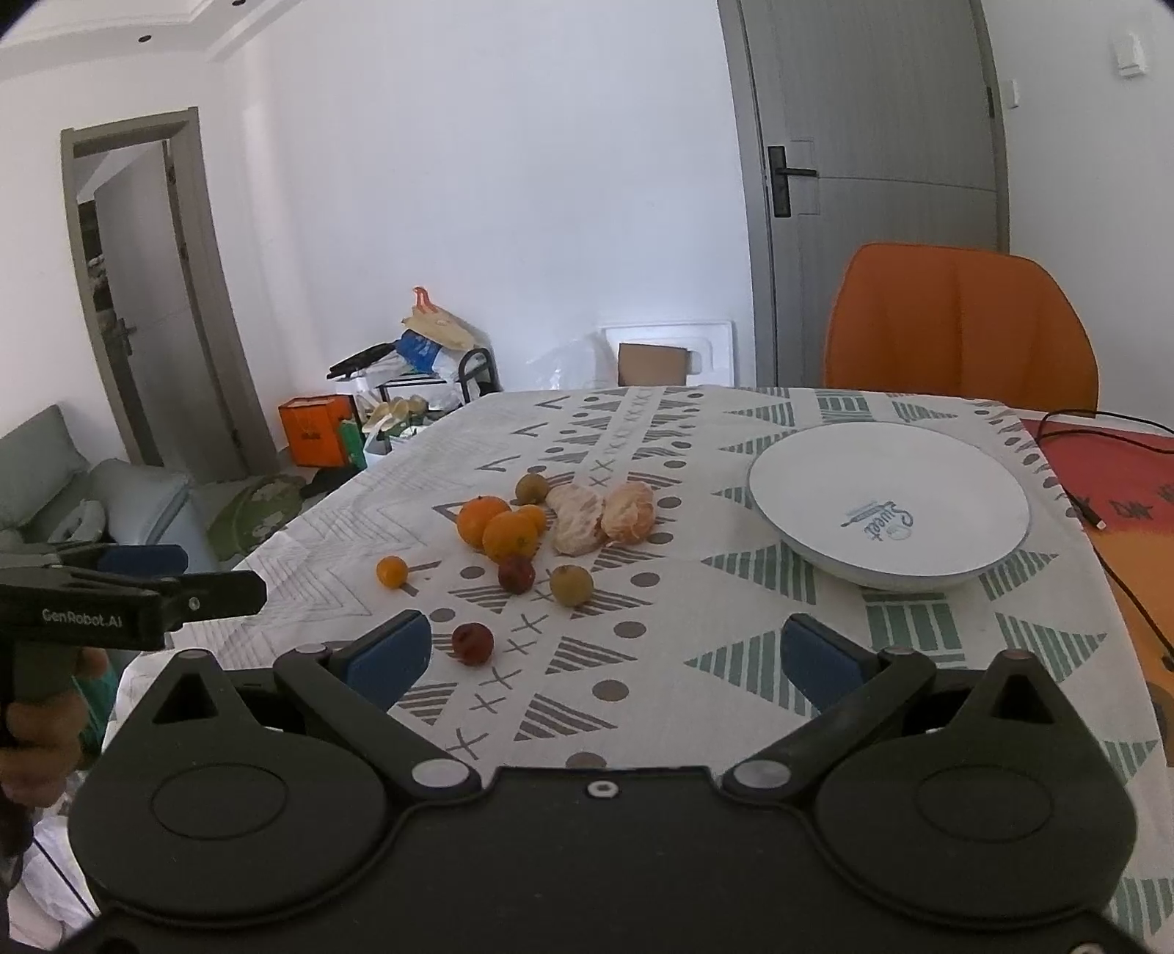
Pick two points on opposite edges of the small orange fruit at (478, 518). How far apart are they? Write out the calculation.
True span ≈ 4.1 cm
Opposite edges: (462, 540), (495, 496)
Span in pixels = √((495 − 462)² + (540 − 496)²) = 55 px
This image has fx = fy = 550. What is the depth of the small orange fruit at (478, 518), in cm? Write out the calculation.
Distance = focal length × true span / span in pixels = 550 × 4.1 / 55 = 41.0 cm
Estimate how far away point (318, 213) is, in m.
2.009
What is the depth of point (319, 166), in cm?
189.0
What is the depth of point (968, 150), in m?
1.172
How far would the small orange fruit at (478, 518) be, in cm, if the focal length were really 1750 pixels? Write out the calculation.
Distance = focal length × true span / span in pixels = 1750 × 4.1 / 55 = 130.5 cm
